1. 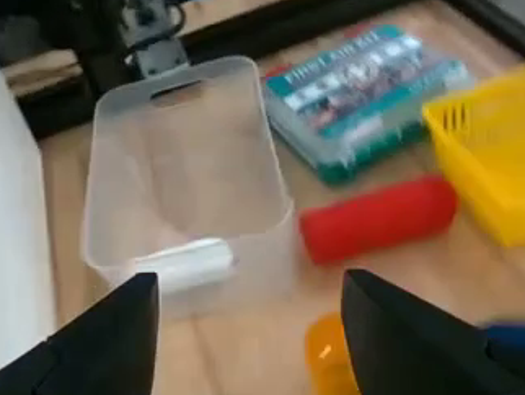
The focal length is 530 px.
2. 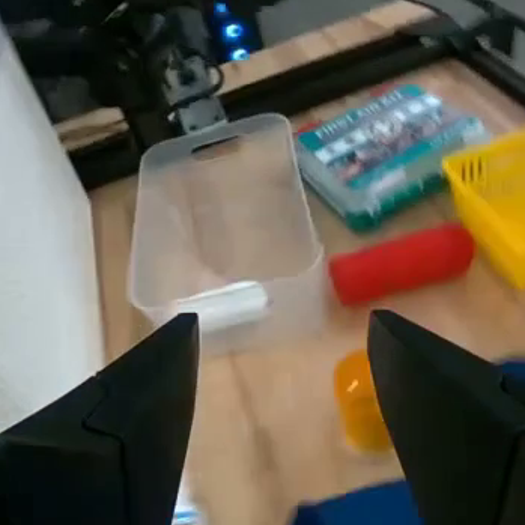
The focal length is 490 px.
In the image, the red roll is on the right.
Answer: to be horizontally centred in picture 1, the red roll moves left.
